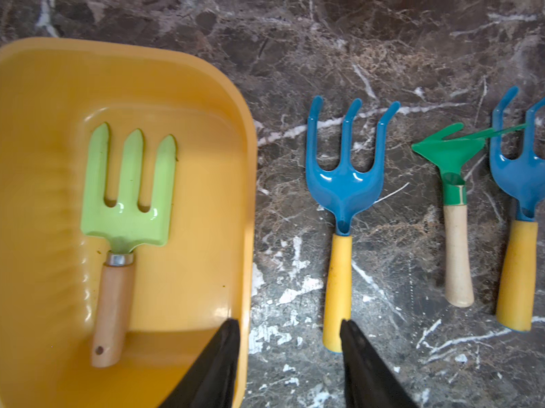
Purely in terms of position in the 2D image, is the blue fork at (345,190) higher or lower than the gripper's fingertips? higher
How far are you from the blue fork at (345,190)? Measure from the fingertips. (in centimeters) 13.3
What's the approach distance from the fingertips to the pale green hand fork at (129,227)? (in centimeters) 10.6
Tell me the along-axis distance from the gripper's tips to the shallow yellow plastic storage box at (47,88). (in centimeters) 11.1
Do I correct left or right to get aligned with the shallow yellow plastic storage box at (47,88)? left
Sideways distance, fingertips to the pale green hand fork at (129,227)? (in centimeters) left: 13.8
